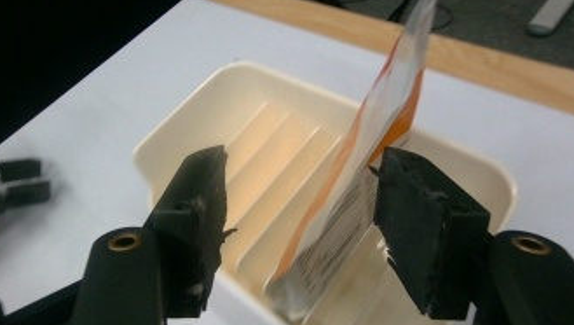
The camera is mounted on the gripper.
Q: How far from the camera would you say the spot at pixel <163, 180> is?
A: 31 centimetres
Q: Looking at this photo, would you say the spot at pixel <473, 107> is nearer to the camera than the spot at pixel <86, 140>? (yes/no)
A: yes
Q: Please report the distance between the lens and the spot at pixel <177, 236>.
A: 7 centimetres
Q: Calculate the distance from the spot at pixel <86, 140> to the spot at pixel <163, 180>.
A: 19 centimetres
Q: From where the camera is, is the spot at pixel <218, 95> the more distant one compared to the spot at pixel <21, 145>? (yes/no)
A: no
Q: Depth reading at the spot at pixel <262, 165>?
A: 30 centimetres
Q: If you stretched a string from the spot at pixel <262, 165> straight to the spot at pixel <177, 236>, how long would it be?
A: 23 centimetres
